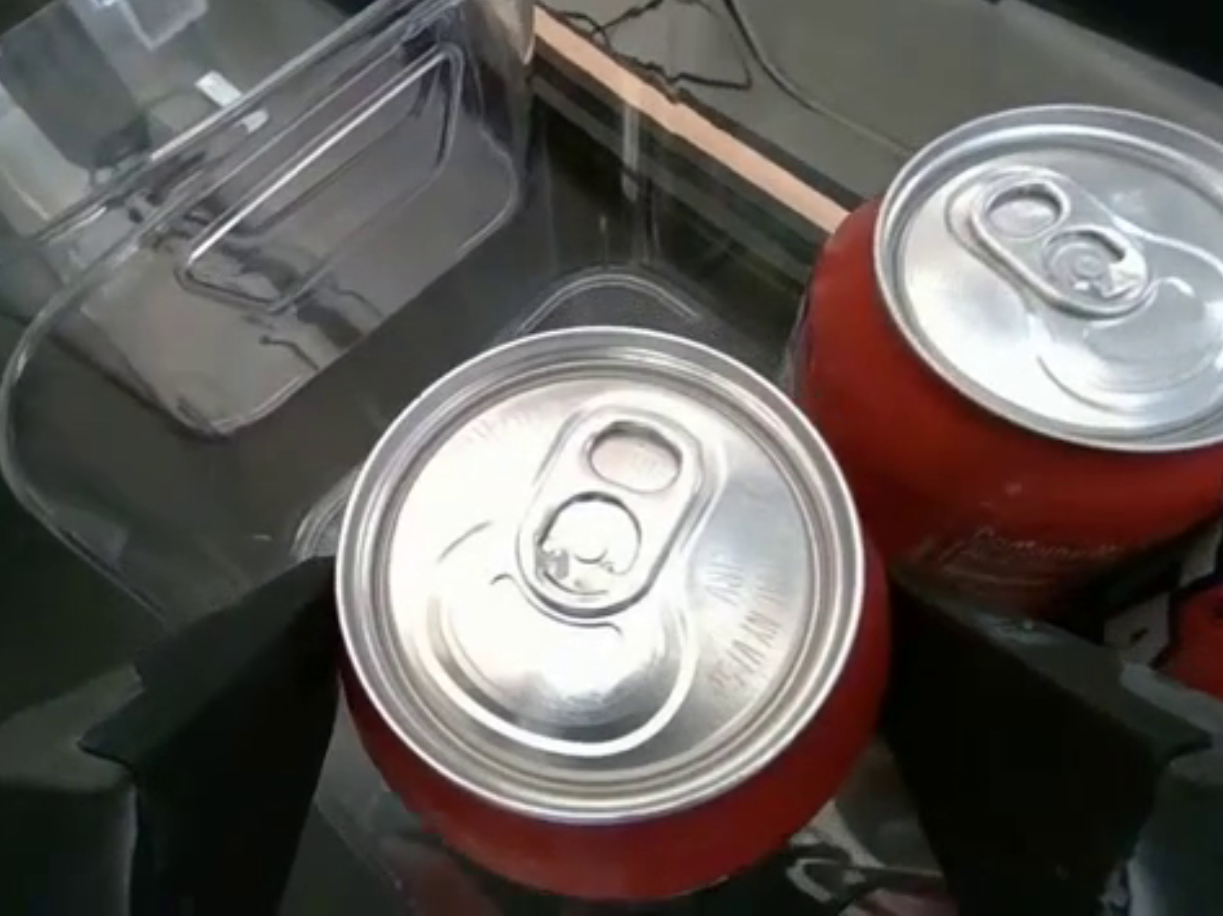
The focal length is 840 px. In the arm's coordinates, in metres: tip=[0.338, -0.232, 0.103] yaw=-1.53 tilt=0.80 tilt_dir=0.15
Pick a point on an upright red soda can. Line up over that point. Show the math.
Upright red soda can: at (601, 567)
Spot straight below the gripper: (596, 596)
Error right in the image ≈ 0.001 m
Error up in the image ≈ -0.004 m
Image right, in the arm's axes = (cos(yaw), sin(yaw)) = (cos(-1.53), sin(-1.53)) = (0.041, -0.999)
Image up, in the arm's axes = (-sin(yaw), cos(yaw)) = (0.999, 0.041)
Move = error right · image right + error up · image up = 0.001 · (0.041, -0.999) + (-0.004) · (0.999, 0.041) = (-0.004, -0.001) m
Goal = tip + move = (0.338, -0.232) + (-0.004, -0.001) = (0.334, -0.233) m
Length of the move = √((-0.004)² + (-0.001)²) = 0.004 m
Lined up to begin with (within 0.02 m)? 0.004 < 0.02, so yes
